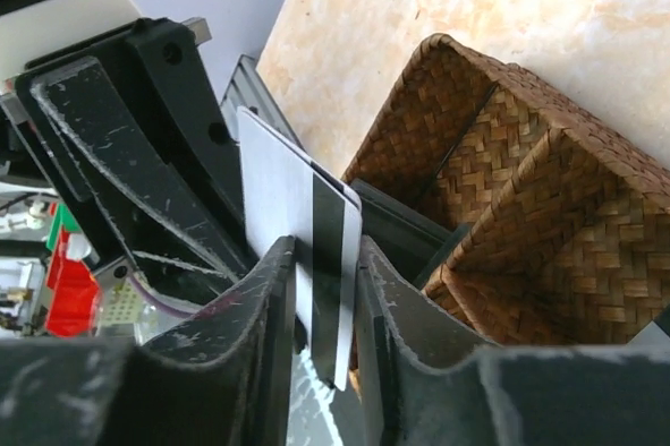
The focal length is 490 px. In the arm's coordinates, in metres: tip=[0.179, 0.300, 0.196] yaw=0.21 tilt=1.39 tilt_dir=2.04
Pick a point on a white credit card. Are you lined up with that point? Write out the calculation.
White credit card: pixel (302, 205)
Spot straight below the gripper: (618, 297)
Offset right in the picture: about 0.014 m (as if seen from straight overhead; perspective puts the point's pixel left of the landing spot)
Offset up in the picture: about 0.004 m
Picture right, in the arm's axes = (cos(yaw), sin(yaw)) = (cos(0.21), sin(0.21)) = (0.978, 0.208)
Picture up, in the arm's axes = (-sin(yaw), cos(yaw)) = (-0.208, 0.978)
Move = offset right * picture right + offset up * picture up = 0.014 * (0.978, 0.208) + 0.004 * (-0.208, 0.978) = (0.013, 0.007) m
Target = tip + move = (0.179, 0.300) + (0.013, 0.007) = (0.192, 0.307) m
Distance to move = sqrt(0.013^2 + 0.007^2) = 0.015 m
Lined up (within 0.02 m)? 0.015 < 0.02, so yes
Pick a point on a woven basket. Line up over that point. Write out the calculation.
Woven basket: pixel (595, 241)
Spot straight below the gripper: (618, 297)
Offset right in the picture: about -0.006 m
Offset up in the picture: about 0.030 m
Picture right, in the arm's axes = (cos(yaw), sin(yaw)) = (cos(0.21), sin(0.21)) = (0.978, 0.208)
Picture up, in the arm's axes = (-sin(yaw), cos(yaw)) = (-0.208, 0.978)
Move = offset right * picture right + offset up * picture up = -0.006 * (0.978, 0.208) + 0.030 * (-0.208, 0.978) = (-0.012, 0.028) m
Target = tip + move = (0.179, 0.300) + (-0.012, 0.028) = (0.167, 0.328) m
Distance to move = sqrt((-0.012)^2 + 0.028^2) = 0.030 m
Already lined up (within 0.02 m)? 0.030 >= 0.02, so no
